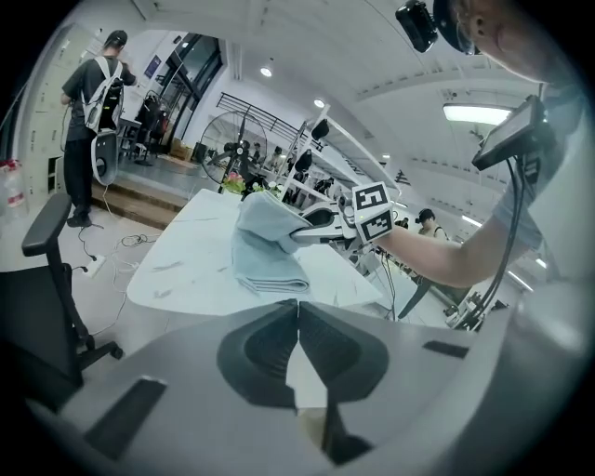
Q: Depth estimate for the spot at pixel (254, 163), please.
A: The depth is 1466 millimeters.
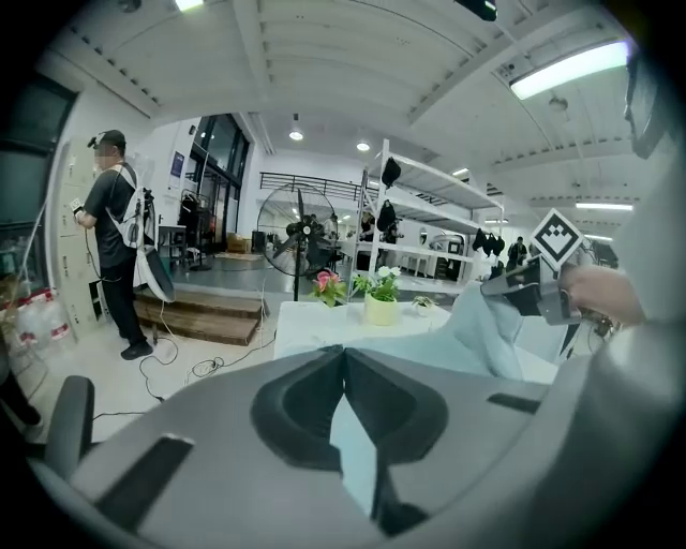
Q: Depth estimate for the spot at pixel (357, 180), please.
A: The depth is 6708 millimeters.
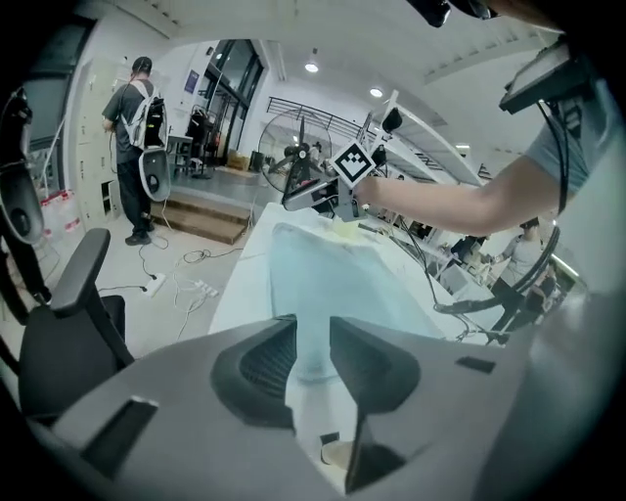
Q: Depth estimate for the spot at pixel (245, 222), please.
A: The depth is 1737 millimeters.
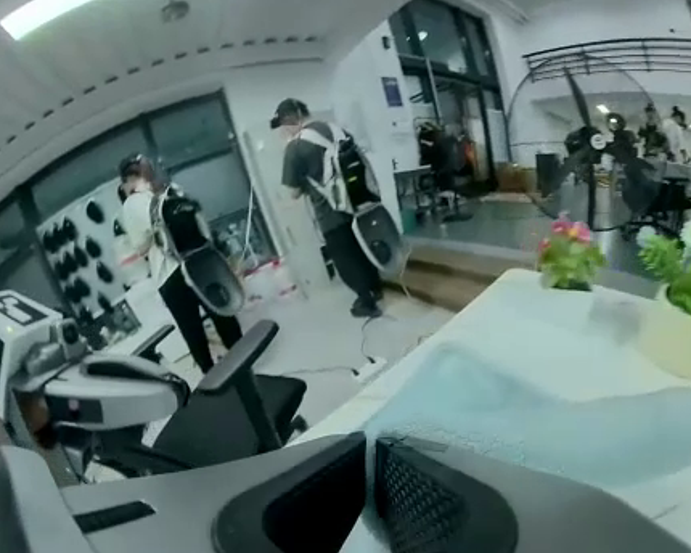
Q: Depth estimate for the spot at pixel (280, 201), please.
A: The depth is 2326 millimeters.
